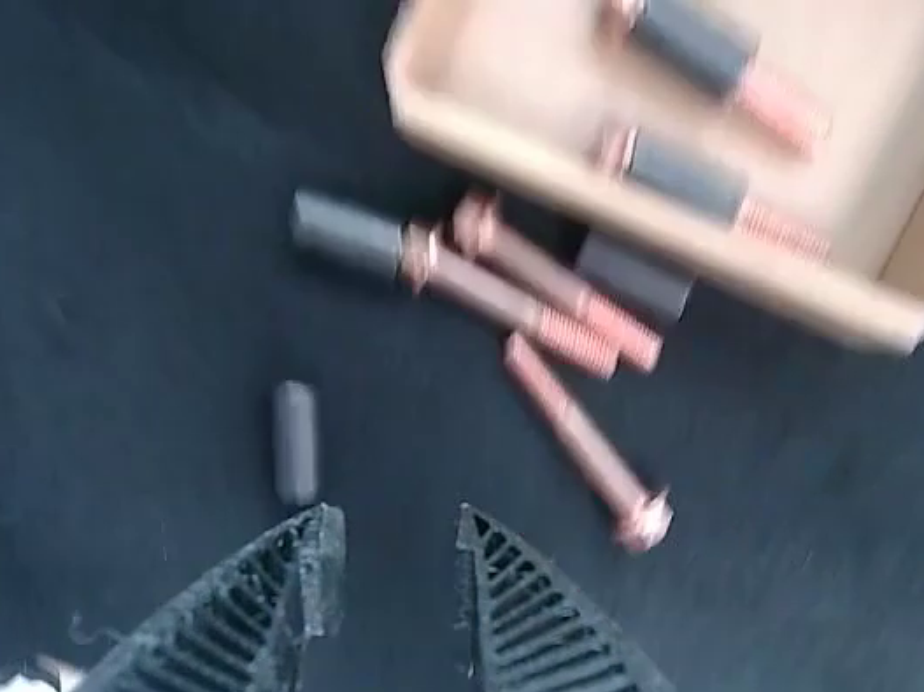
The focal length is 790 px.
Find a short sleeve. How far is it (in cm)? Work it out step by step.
Location: (295, 444)
Endpoints: (295, 381), (295, 505)
Size in pixels = 505 - 381 = 124 px
Real size ≈ 4.3 cm
Distance = focal length × real size / size in pixels = 790 × 4.3 / 124 = 27.4 cm
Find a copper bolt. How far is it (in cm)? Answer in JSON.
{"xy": [526, 300], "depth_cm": 24.6}
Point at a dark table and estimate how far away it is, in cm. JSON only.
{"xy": [88, 261], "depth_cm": 26.9}
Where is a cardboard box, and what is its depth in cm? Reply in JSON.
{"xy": [509, 69], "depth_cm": 24.5}
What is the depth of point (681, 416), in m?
0.254
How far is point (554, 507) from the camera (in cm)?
26.3
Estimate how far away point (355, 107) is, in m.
0.253
